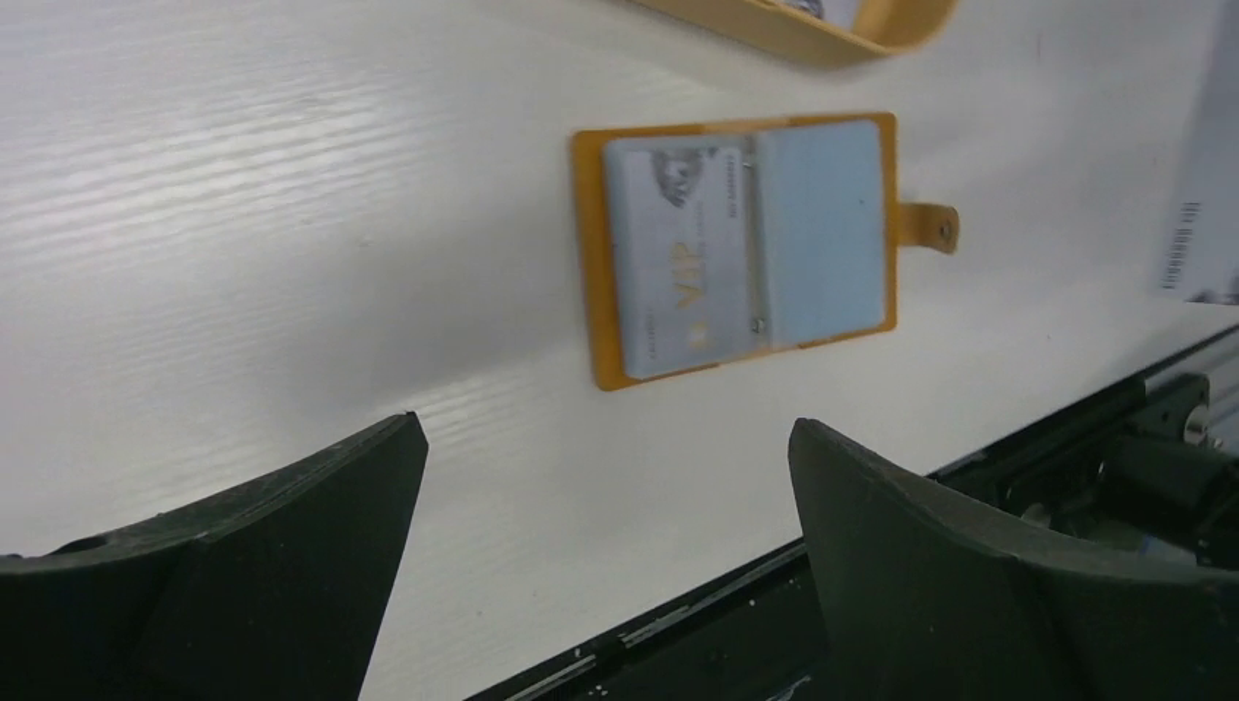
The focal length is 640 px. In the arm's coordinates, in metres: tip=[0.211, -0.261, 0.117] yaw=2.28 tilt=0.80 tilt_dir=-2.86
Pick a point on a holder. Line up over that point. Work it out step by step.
Holder: pixel (747, 241)
Spot straight below the gripper: (511, 352)
Offset right in the image ≈ 0.101 m
Offset up in the image ≈ 0.042 m
Image right, in the arm's axes = (cos(yaw), sin(yaw)) = (cos(2.28), sin(2.28)) = (-0.651, 0.759)
Image up, in the arm's axes = (-sin(yaw), cos(yaw)) = (-0.759, -0.651)
Move = offset right · image right + offset up · image up = 0.101 · (-0.651, 0.759) + 0.042 · (-0.759, -0.651) = (-0.098, 0.049) m
Target = tip + move = (0.211, -0.261) + (-0.098, 0.049) = (0.113, -0.212) m
Length of the move = √((-0.098)² + 0.049²) = 0.110 m
Already lined up (within 0.02 m)? 0.110 ≥ 0.02, so no
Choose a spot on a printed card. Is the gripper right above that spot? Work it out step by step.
Printed card: pixel (681, 250)
Spot straight below the gripper: (511, 352)
Offset right in the image ≈ 0.069 m
Offset up in the image ≈ 0.039 m
Image right, in the arm's axes = (cos(yaw), sin(yaw)) = (cos(2.28), sin(2.28)) = (-0.651, 0.759)
Image up, in the arm's axes = (-sin(yaw), cos(yaw)) = (-0.759, -0.651)
Move = offset right · image right + offset up · image up = 0.069 · (-0.651, 0.759) + 0.039 · (-0.759, -0.651) = (-0.075, 0.027) m
Target = tip + move = (0.211, -0.261) + (-0.075, 0.027) = (0.136, -0.234) m
Length of the move = √((-0.075)² + 0.027²) = 0.080 m
Lined up (within 0.02 m)? 0.080 ≥ 0.02, so no
